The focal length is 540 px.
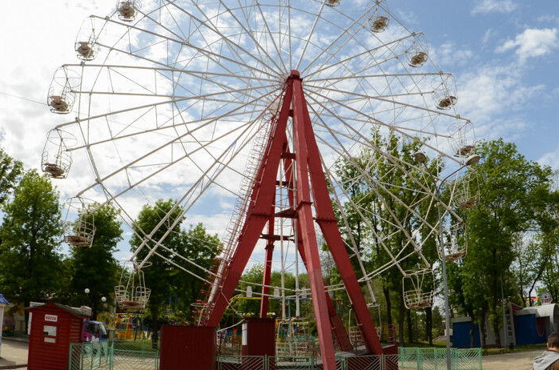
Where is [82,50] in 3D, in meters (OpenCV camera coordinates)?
(-6.84, -4.67, 20.61)

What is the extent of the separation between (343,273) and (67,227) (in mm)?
10042

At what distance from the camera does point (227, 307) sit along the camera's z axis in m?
20.1

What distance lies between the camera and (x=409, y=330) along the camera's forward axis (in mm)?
43956

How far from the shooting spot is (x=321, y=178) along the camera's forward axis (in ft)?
69.1

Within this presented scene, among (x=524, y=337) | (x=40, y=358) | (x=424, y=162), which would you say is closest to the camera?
(x=40, y=358)

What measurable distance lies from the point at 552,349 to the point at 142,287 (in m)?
17.1

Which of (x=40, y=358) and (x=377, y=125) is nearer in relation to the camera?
(x=40, y=358)

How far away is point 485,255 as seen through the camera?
3670 cm

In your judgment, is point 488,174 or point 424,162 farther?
point 488,174

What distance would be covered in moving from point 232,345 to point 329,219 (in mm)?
7601

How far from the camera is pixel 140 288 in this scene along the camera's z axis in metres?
20.9

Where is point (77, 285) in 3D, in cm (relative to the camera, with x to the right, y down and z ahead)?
(-1624, 830, 4565)

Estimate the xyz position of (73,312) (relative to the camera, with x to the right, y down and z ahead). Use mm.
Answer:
(-6549, 4152, 17975)

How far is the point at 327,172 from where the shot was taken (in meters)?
23.8

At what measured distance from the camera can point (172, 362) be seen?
1654cm

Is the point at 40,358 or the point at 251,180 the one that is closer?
the point at 40,358

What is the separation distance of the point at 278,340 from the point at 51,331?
13678 millimetres

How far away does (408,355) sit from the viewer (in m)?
23.7

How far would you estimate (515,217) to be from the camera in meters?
38.0

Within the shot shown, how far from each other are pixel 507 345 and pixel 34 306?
4190 cm

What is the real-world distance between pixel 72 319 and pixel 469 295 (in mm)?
29143

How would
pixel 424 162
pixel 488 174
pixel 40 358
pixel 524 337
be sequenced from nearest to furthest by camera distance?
1. pixel 40 358
2. pixel 424 162
3. pixel 488 174
4. pixel 524 337
